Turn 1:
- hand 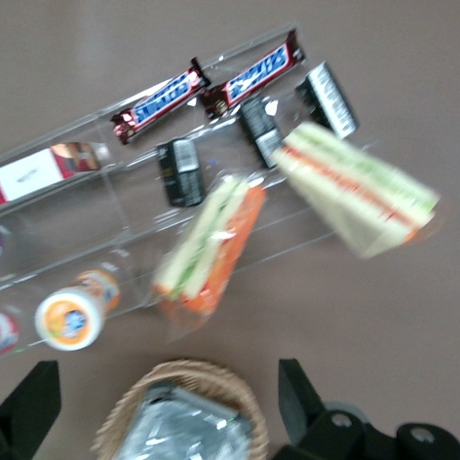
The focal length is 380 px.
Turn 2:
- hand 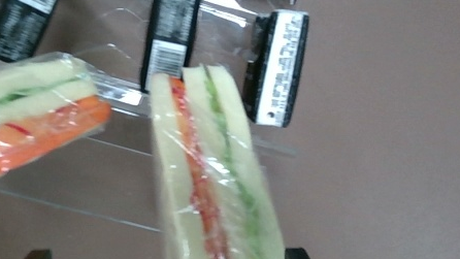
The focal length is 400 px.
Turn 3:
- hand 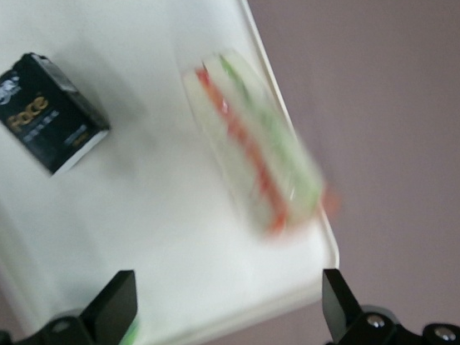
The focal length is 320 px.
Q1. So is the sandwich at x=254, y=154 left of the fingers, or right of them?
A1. Right, as far as I can tell.

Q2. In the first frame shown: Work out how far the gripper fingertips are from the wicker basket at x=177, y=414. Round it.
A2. My estimate: 42 centimetres.

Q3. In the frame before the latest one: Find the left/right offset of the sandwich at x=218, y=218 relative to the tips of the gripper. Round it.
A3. 2 centimetres right, roughly.

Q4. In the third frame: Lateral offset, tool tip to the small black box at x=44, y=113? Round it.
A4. For the small black box at x=44, y=113: 14 centimetres left.

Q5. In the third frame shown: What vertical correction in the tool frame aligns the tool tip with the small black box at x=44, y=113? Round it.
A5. Around 8 centimetres up, I think.

